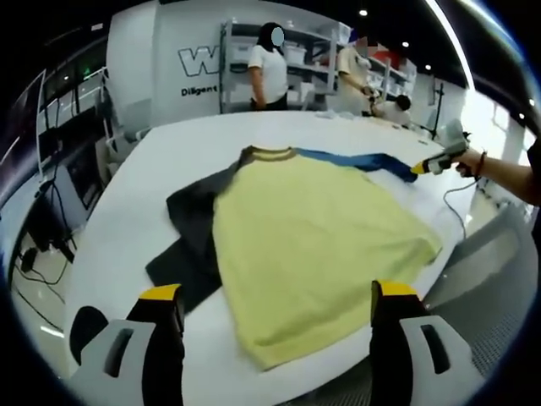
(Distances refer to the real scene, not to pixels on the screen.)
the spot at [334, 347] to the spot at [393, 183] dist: 15.8 inches
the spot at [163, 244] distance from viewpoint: 8.3 inches
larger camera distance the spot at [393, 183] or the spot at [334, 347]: The spot at [393, 183]
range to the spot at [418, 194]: 13.7 inches
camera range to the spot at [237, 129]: 26.1 inches
